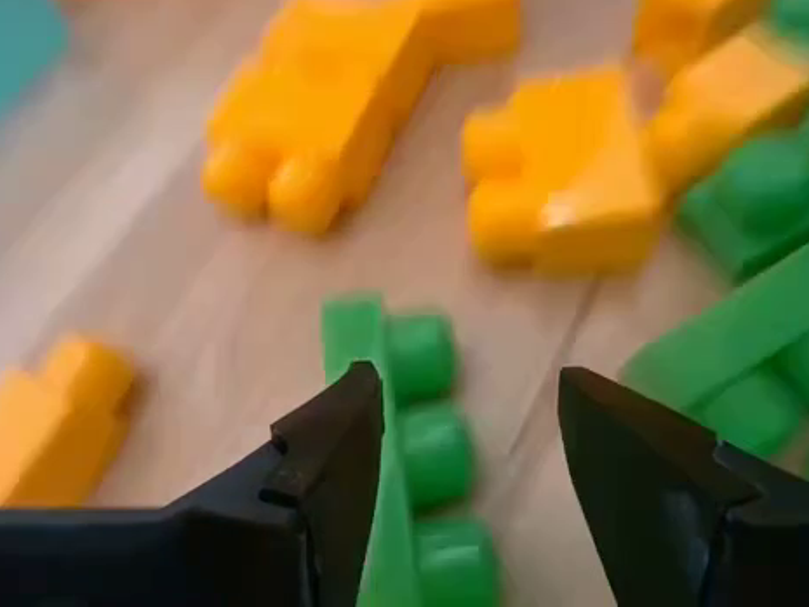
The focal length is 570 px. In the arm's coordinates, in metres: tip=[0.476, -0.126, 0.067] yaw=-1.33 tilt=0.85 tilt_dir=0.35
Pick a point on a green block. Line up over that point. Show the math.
Green block: pixel (435, 451)
Spot straight below the gripper: (473, 457)
Error right in the picture ≈ -0.010 m
Error up in the picture ≈ 0.001 m
Picture right, in the arm's axes = (cos(yaw), sin(yaw)) = (cos(-1.33), sin(-1.33)) = (0.238, -0.971)
Picture up, in the arm's axes = (-sin(yaw), cos(yaw)) = (0.971, 0.238)
Move = error right × picture right + error up × picture up = -0.010 × (0.238, -0.971) + 0.001 × (0.971, 0.238) = (-0.001, 0.010) m
Goal = tip + move = (0.476, -0.126) + (-0.001, 0.010) = (0.475, -0.116) m
Length of the move = √((-0.001)² + 0.010²) = 0.010 m
Already lined up (within 0.02 m)? 0.010 < 0.02, so yes
